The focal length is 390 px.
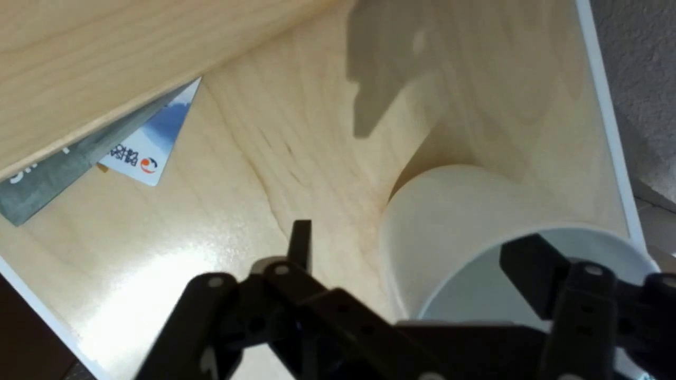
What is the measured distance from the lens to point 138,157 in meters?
0.197

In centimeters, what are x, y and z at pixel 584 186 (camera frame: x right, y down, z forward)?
(14.3, -0.4, 22.5)

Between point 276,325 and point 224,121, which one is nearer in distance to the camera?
point 276,325

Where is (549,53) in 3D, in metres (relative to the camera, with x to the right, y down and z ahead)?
(0.108, -0.072, 0.199)

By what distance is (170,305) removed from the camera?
22.8cm

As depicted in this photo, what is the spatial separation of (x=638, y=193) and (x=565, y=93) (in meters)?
0.311

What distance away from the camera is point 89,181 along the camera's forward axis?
20.0 centimetres

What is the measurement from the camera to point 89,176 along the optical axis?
0.654ft

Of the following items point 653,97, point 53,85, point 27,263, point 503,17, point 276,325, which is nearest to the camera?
point 276,325

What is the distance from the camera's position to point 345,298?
0.316 ft

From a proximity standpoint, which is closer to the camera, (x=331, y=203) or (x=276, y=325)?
(x=276, y=325)

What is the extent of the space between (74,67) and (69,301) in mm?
144

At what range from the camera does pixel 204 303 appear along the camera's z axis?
0.100m

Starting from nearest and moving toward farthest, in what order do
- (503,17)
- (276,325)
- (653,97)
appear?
1. (276,325)
2. (503,17)
3. (653,97)

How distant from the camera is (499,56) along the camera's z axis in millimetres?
197

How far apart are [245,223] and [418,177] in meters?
0.098

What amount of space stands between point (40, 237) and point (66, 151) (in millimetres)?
54

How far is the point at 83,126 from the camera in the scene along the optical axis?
0.543 feet

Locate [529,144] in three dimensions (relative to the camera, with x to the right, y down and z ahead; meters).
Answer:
(0.105, -0.026, 0.214)

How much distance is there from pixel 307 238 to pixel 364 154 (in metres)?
0.079

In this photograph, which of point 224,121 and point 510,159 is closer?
point 224,121

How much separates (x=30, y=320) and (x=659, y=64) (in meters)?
0.577

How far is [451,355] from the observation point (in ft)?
0.281
